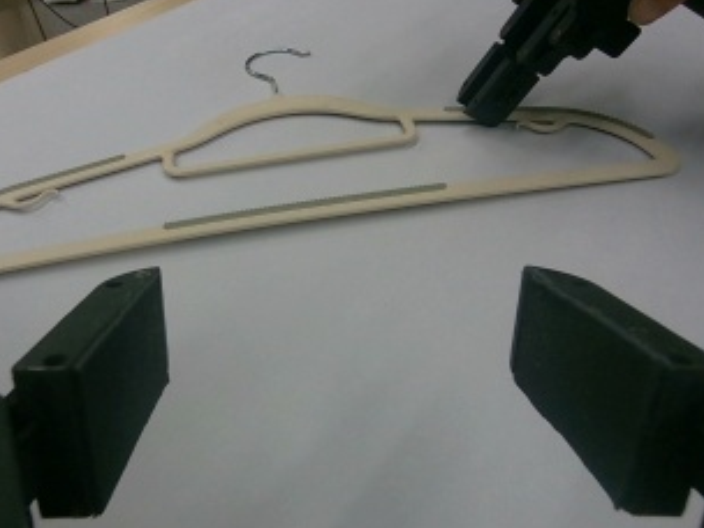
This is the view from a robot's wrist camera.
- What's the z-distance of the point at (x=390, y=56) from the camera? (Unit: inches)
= 15.8
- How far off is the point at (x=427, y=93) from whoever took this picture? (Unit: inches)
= 14.2
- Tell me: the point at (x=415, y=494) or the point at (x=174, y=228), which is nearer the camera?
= point at (x=415, y=494)
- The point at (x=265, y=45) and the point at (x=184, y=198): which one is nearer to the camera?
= point at (x=184, y=198)
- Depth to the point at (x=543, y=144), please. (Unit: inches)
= 12.6
